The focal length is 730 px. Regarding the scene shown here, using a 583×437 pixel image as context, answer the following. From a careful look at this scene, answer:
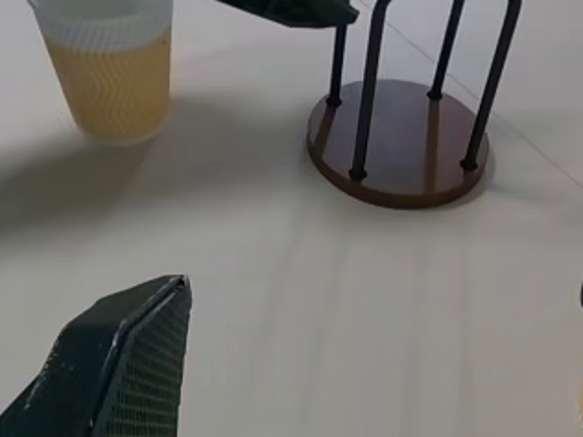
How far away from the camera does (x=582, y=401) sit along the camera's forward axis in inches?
12.22

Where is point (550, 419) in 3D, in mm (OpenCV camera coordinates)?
(111, 86, 307)

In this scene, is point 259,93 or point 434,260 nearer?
point 434,260

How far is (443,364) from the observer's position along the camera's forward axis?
32.3cm

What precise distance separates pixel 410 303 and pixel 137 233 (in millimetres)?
139

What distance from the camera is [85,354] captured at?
0.074 metres

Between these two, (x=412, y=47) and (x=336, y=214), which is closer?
(x=336, y=214)

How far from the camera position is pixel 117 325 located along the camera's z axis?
0.079 metres

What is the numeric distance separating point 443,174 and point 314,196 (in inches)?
2.87

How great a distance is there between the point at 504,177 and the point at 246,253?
15.6cm

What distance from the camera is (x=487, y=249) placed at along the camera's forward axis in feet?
1.215

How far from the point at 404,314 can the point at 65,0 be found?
23.4 centimetres

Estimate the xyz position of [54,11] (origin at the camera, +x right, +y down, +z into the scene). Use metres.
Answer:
(-0.121, -0.105, 0.373)

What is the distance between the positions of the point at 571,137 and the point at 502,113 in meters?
0.043

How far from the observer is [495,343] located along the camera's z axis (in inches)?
13.04

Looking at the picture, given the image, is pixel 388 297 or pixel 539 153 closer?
pixel 388 297

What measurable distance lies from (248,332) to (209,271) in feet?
0.131

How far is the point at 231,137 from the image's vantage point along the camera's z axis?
422 mm

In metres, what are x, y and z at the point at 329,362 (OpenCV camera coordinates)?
(0.017, 0.064, 0.319)

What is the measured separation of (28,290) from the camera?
34.0cm

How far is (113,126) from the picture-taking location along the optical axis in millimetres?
405
